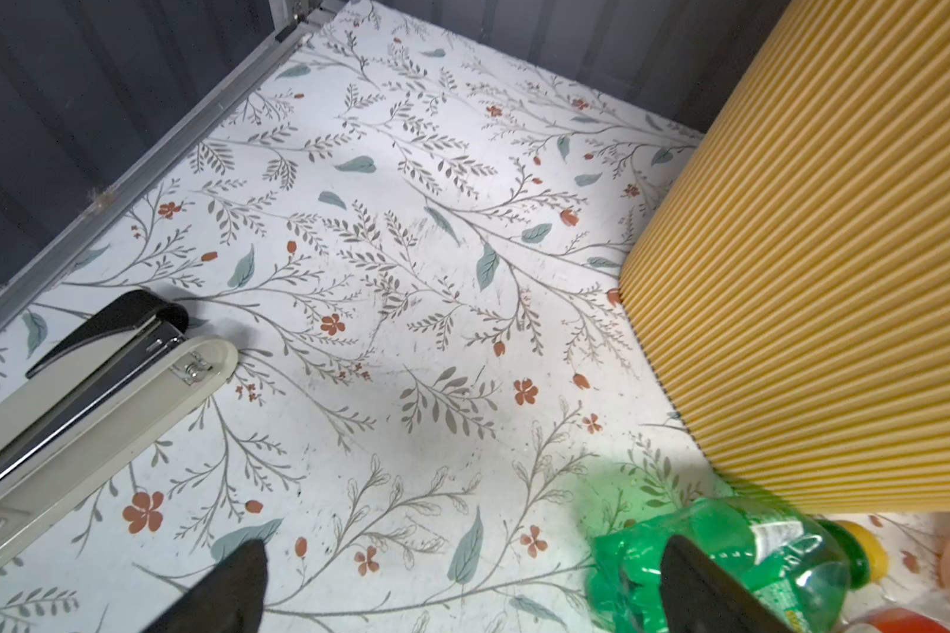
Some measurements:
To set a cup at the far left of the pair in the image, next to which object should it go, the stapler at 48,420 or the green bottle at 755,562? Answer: The stapler.
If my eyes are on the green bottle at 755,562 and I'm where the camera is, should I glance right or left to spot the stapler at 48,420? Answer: Left.
